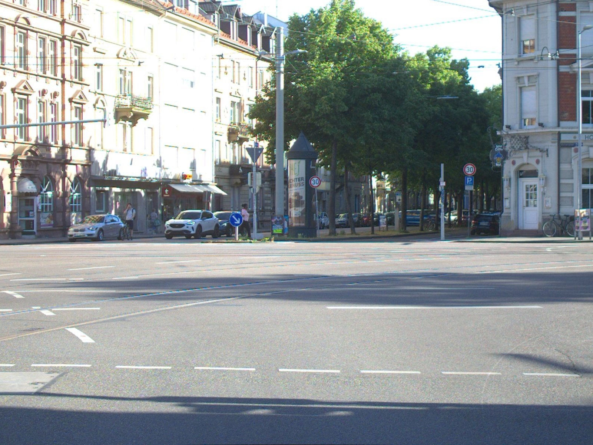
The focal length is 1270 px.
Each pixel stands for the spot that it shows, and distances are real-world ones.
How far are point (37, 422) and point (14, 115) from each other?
60.5m

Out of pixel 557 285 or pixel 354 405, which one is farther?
pixel 557 285

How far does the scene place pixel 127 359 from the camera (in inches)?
452

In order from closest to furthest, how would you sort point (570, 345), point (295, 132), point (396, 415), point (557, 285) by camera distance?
point (396, 415)
point (570, 345)
point (557, 285)
point (295, 132)

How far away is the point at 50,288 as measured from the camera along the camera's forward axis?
20.1 metres

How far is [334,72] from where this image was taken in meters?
65.9

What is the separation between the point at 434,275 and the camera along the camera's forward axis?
23631 mm

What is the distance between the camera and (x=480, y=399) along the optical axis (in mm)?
9678

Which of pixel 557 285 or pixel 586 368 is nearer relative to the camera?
pixel 586 368

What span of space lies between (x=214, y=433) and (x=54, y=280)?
49.2 feet

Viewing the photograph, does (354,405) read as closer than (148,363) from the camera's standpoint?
Yes

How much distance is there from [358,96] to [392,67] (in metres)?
2.46

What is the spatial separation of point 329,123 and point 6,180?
1731 cm

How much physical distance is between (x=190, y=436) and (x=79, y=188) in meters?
66.8

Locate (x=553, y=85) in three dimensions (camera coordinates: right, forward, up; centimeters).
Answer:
(1175, 5815, 623)

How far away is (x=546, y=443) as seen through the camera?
812cm

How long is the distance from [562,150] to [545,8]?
6.60 m

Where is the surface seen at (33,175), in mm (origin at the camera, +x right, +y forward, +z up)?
(-14273, 68687, 2525)

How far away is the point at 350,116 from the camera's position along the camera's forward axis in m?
68.6

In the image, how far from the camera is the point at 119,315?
1556 cm

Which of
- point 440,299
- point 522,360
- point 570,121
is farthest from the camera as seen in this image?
point 570,121

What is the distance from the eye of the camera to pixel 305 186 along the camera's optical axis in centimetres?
6523

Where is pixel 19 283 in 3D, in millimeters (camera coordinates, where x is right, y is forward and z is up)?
(-4696, 21454, -1035)
